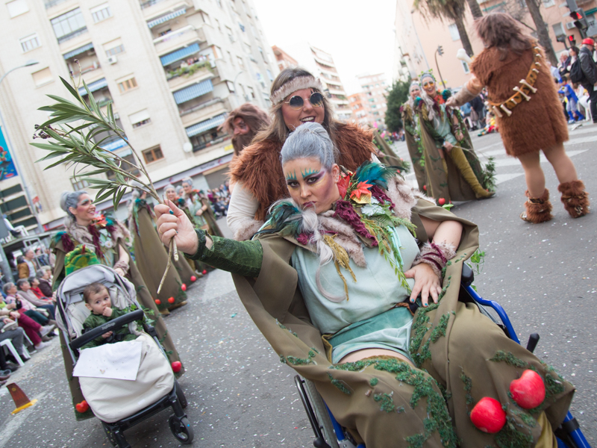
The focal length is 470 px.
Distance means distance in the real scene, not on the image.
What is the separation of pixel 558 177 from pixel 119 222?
4.57 meters

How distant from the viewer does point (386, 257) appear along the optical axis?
2.17m

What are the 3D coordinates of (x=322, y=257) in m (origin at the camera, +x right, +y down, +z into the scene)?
(0.11, 0.15, 2.13)

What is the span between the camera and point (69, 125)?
6.62 ft

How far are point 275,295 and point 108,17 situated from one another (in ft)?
144

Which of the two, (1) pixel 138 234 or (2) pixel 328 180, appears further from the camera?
(1) pixel 138 234

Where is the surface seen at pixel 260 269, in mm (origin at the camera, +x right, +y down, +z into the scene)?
(-160, 194, 2037)

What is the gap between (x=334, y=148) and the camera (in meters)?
2.63

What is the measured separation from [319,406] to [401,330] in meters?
0.48

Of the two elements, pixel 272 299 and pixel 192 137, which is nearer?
pixel 272 299

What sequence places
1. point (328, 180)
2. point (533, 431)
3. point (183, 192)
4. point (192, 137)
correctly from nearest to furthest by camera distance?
point (533, 431)
point (328, 180)
point (183, 192)
point (192, 137)

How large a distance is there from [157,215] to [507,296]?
9.59ft

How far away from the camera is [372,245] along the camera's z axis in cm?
219

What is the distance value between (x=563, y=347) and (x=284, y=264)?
186 cm

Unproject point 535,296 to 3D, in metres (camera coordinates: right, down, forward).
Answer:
(1.81, 0.56, 3.53)

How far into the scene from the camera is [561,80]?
1375 centimetres

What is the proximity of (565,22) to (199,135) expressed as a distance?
33.5 m

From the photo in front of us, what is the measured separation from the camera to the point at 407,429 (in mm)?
1602

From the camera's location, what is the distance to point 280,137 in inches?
114

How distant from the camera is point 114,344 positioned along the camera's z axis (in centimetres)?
346

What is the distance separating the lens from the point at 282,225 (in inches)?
87.6

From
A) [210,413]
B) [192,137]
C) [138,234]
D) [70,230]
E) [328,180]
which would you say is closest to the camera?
[328,180]

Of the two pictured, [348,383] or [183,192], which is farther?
[183,192]
